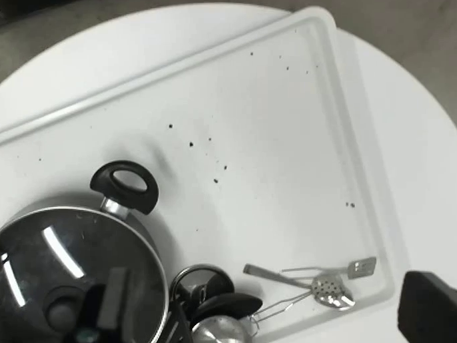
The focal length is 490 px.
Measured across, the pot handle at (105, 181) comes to two inches.
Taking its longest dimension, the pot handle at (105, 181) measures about three inches.
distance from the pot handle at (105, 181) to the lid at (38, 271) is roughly six inches
